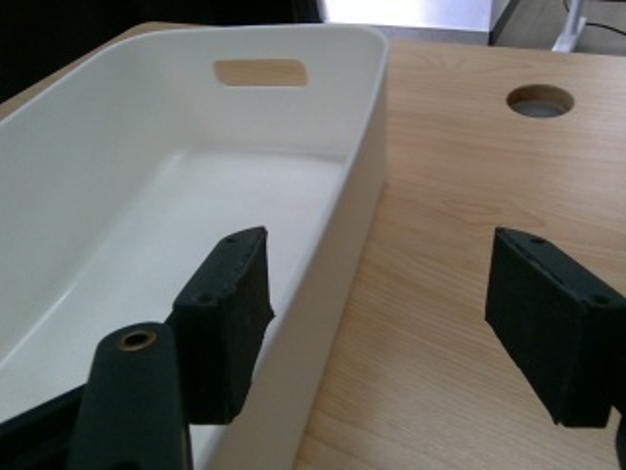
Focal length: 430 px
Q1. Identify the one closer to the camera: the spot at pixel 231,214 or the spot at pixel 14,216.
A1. The spot at pixel 14,216

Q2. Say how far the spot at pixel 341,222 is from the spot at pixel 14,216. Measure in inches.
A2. About 7.6 inches

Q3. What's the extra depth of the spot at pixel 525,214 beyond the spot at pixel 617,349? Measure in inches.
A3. About 7.1 inches

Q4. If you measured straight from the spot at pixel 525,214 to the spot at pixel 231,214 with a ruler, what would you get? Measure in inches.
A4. About 7.5 inches

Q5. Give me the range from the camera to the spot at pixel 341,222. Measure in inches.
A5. About 6.8 inches

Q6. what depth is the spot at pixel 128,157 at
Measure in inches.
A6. About 12.3 inches

